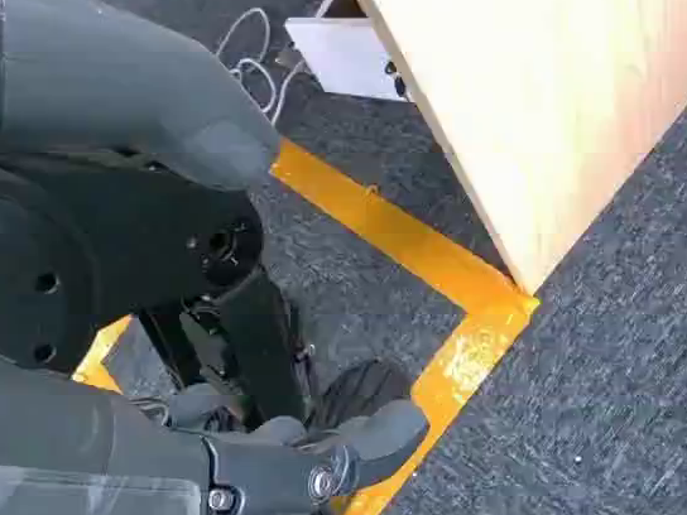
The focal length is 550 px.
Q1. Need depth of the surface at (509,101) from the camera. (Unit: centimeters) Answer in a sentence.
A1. The surface at (509,101) lies at roughly 41.1 cm from the camera.

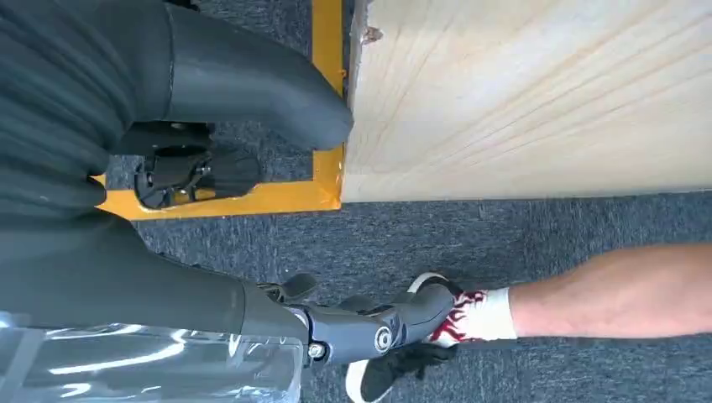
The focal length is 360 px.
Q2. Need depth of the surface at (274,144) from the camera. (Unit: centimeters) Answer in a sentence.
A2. The surface at (274,144) lies at roughly 67.9 cm from the camera.

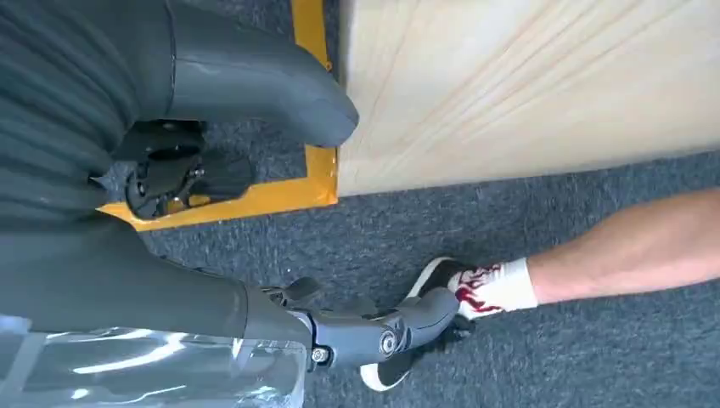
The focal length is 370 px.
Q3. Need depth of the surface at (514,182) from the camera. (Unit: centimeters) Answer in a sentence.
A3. The surface at (514,182) lies at roughly 69.0 cm from the camera.

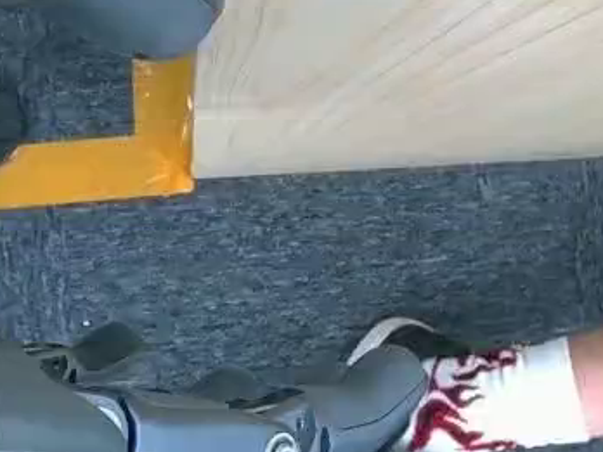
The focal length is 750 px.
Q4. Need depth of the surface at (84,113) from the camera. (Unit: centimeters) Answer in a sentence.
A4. The surface at (84,113) lies at roughly 65.6 cm from the camera.

